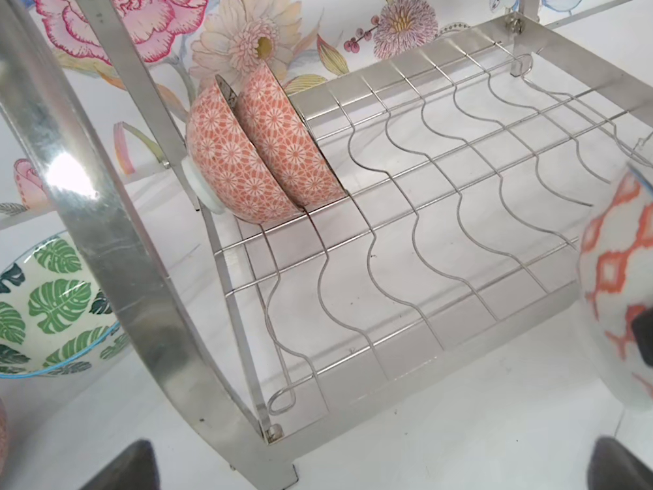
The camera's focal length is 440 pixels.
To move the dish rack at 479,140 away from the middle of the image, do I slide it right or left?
Right.
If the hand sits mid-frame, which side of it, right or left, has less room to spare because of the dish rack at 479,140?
Right.
